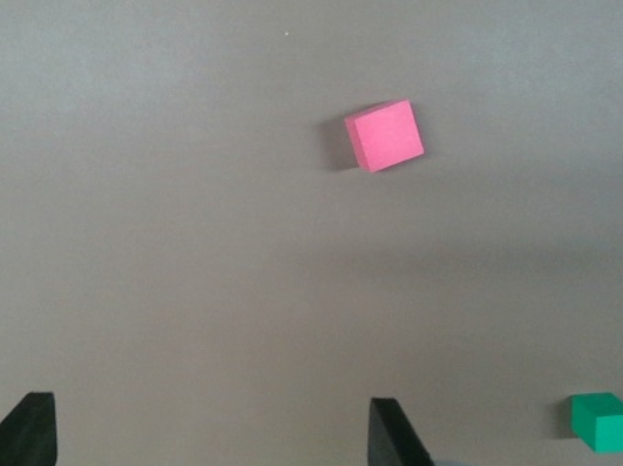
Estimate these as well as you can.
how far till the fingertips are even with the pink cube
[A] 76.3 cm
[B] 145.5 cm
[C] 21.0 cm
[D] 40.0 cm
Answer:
[D]
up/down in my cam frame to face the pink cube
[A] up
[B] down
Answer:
[A]
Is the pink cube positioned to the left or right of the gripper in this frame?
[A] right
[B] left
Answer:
[A]
